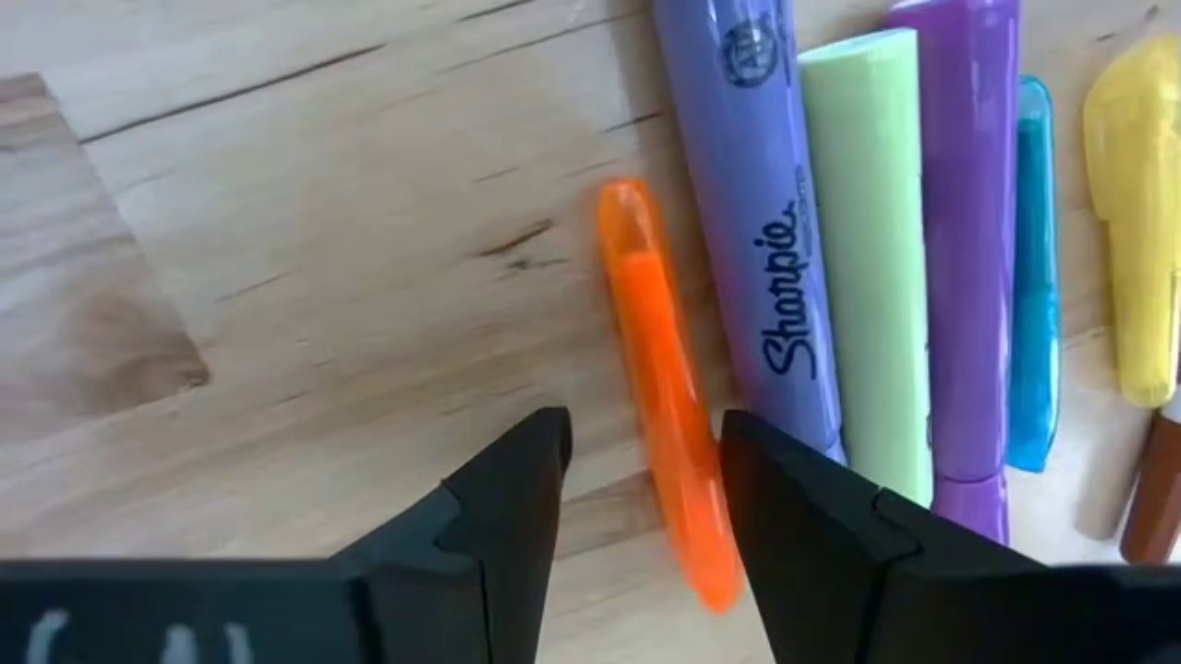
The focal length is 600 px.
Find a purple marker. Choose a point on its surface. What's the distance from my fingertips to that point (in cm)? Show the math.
Where the fingertips would meet: at (649, 443), depth ~ 11.0 cm
Purple marker: at (727, 39), depth ~ 7.8 cm
Ahead = object depth - fingertip depth = 7.8 - 11.0 = -3.2 cm
Right of the fingertips ~ 0.7 cm
Down from the fingertips ~ -5.8 cm
Distance = sqrt(ahead**2 + right**2 + down**2) = sqrt((-3.2)**2 + 0.7**2 + (-5.8)**2) = 6.7 cm
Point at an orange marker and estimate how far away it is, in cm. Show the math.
Position in the image: (674, 415)
Edge pixels: (637, 403), (696, 389)
Apparent span = sqrt((696 - 637)**2 + (403 - 389)**2) = 61 px
Actual span ~ 1.0 cm
Depth = focal length * actual span / apparent span = 600 * 1.0 / 61 = 9.8 cm
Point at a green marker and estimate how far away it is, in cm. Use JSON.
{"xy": [858, 71], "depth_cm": 8.3}
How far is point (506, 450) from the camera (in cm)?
8.5
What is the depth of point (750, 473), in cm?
9.1
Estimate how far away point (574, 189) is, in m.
0.090
